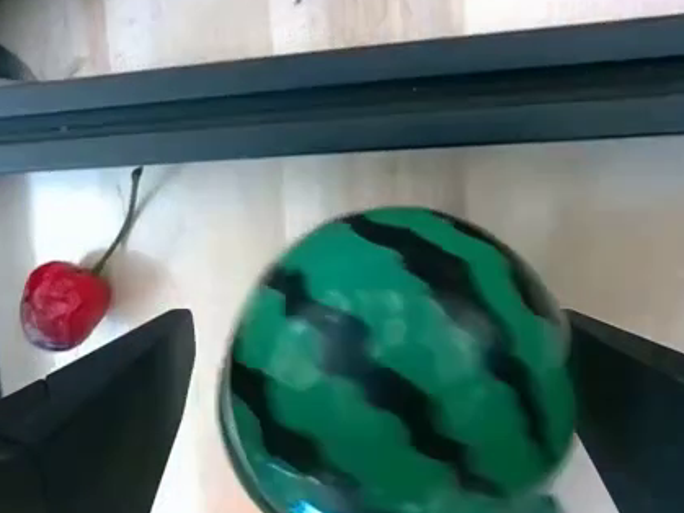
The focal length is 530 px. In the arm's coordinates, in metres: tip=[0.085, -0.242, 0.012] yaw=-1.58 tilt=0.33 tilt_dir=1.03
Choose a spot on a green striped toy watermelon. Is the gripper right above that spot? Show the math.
Green striped toy watermelon: at (397, 365)
Where the gripper would land: (387, 333)
Error right in the image ≈ 0.008 m
Error up in the image ≈ 0.009 m, ignoring height (the point only appears below the landing spot because of the viewpoint)
Image right, in the arm's axes = (cos(yaw), sin(yaw)) = (cos(-1.58), sin(-1.58)) = (-0.009, -1.000)
Image up, in the arm's axes = (-sin(yaw), cos(yaw)) = (1.000, -0.009)
Move = error right * image right + error up * image up = 0.008 * (-0.009, -1.000) + 0.009 * (1.000, -0.009) = (0.009, -0.008) m
Target = tip + move = (0.085, -0.242) + (0.009, -0.008) = (0.094, -0.250) m
Length of the move = sqrt(0.009^2 + (-0.008)^2) = 0.012 m
Lined up (within 0.02 m)? 0.012 < 0.02, so yes
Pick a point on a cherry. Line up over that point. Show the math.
Cherry: at (61, 303)
Where the gripper would land: (387, 333)
Error right in the image ≈ -0.083 m
Error up in the image ≈ -0.002 m
Image right, in the arm's axes = (cos(yaw), sin(yaw)) = (cos(-1.58), sin(-1.58)) = (-0.009, -1.000)
Image up, in the arm's axes = (-sin(yaw), cos(yaw)) = (1.000, -0.009)
Move = error right * image right + error up * image up = -0.083 * (-0.009, -1.000) + (-0.002) * (1.000, -0.009) = (-0.001, 0.083) m
Target = tip + move = (0.085, -0.242) + (-0.001, 0.083) = (0.084, -0.159) m
Length of the move = sqrt((-0.001)^2 + 0.083^2) = 0.083 m
Lined up before the move (within 0.02 m)? 0.083 >= 0.02, so no
